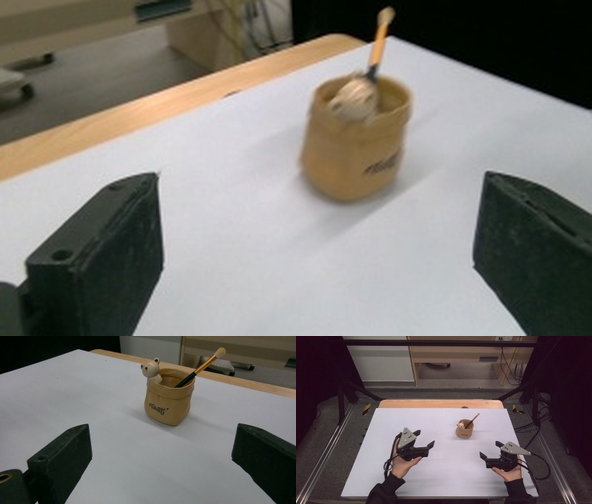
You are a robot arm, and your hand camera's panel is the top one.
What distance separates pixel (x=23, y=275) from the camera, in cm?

28.2 centimeters

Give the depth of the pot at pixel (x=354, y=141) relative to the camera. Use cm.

31.3 centimeters

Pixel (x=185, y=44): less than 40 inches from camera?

no

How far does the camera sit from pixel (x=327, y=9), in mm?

1457 millimeters

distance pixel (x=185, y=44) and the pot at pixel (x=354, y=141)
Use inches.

73.3 inches

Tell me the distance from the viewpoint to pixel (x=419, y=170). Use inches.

15.2 inches

